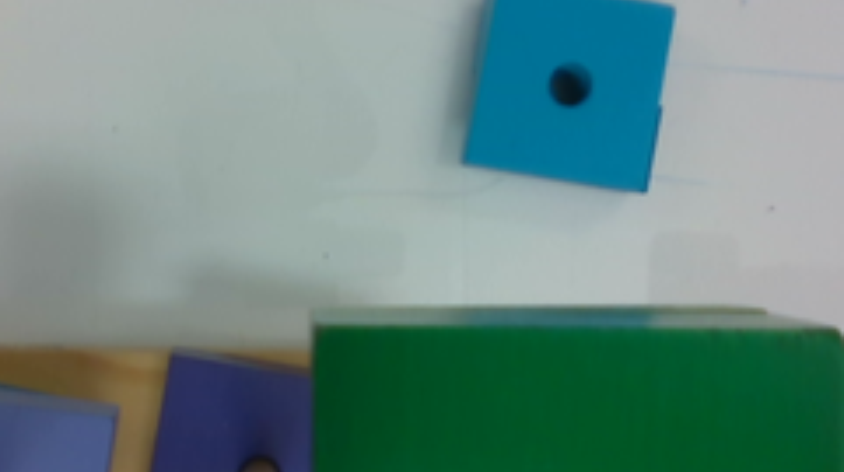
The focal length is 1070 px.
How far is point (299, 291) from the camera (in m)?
0.421
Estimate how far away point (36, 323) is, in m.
0.415
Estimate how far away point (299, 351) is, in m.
0.412
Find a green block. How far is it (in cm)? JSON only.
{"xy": [677, 428], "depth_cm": 10.7}
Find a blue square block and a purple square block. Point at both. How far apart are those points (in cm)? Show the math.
Blue square block: pixel (569, 61), depth ≈ 39.9 cm
Purple square block: pixel (236, 414), depth ≈ 38.3 cm
Difference across the image ≈ 17.7 cm
Depth difference = 39.9 - 38.3 = 1.6 cm
Distance = √(difference across the image² + depth difference²) = √(17.7² + 1.6²) = 17.8 cm
